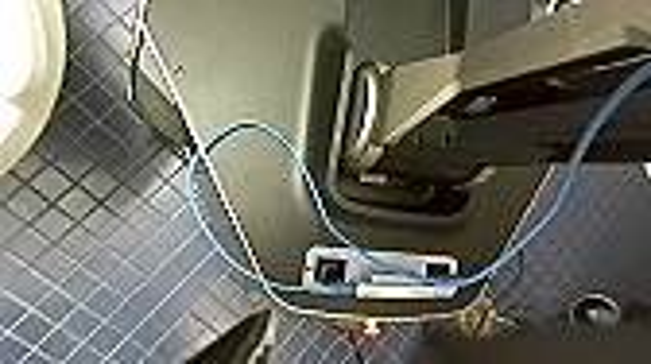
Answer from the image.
<question>Camera distance of the surface at (94, 226)?
[A] 25.1 inches [B] 10.0 inches [C] 15.8 inches</question>
<answer>A</answer>
<question>what is the distance from camera to the surface at (83, 187) minus the distance to the surface at (226, 129)
[A] 20.5 inches [B] 9.9 inches</question>
<answer>B</answer>
<question>what is distance between the surface at (83, 187) and the surface at (370, 276)
[A] 14.2 inches [B] 32.1 inches [C] 9.4 inches [D] 21.3 inches</question>
<answer>D</answer>
<question>Checking: how far is the surface at (571, 199) from my camera right now?
[A] 79.6 inches [B] 22.2 inches [C] 42.0 inches</question>
<answer>C</answer>
